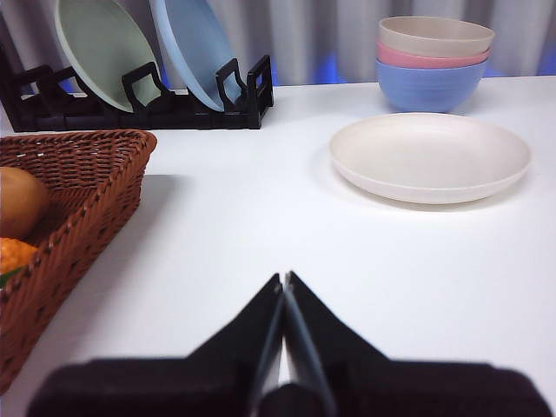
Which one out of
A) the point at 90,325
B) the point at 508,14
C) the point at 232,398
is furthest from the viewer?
the point at 508,14

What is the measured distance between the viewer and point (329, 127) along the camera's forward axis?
55.8 centimetres

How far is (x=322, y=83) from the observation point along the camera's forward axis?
75.1 centimetres

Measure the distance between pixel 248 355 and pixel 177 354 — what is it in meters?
0.19

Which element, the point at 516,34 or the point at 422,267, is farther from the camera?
the point at 516,34

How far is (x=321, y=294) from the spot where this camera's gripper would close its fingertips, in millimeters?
160

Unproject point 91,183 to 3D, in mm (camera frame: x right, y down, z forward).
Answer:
(-202, -25, 412)

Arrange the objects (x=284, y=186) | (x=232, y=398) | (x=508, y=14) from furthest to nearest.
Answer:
(x=508, y=14) > (x=284, y=186) > (x=232, y=398)

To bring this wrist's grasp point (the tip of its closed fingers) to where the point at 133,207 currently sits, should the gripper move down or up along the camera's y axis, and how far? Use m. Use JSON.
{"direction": "up", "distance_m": 0.030}

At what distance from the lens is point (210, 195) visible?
0.41 meters

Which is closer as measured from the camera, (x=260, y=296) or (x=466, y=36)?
(x=260, y=296)

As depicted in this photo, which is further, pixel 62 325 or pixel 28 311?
pixel 62 325

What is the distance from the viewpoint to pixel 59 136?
0.40 meters

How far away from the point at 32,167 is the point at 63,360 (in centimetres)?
25.0

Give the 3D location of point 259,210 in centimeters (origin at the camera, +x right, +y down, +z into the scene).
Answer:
(-2.5, 0.3, 38.0)

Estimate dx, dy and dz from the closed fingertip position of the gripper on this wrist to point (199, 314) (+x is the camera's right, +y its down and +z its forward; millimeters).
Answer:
(-60, 44, 147)

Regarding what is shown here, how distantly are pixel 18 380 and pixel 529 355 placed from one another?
0.30m

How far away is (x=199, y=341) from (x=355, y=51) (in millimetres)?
617

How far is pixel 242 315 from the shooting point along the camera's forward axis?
9.7 centimetres

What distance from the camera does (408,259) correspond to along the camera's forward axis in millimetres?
302

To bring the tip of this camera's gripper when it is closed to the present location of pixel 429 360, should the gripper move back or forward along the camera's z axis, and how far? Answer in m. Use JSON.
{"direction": "forward", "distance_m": 0.105}

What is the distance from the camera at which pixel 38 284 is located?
0.23 m

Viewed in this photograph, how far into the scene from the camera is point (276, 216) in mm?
369

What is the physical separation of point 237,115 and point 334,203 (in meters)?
0.26

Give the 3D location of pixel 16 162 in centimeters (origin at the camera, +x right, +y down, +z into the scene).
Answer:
(-28.0, -4.7, 41.1)

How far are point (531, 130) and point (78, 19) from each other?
62.5cm

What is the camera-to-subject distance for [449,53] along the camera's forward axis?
1.562ft
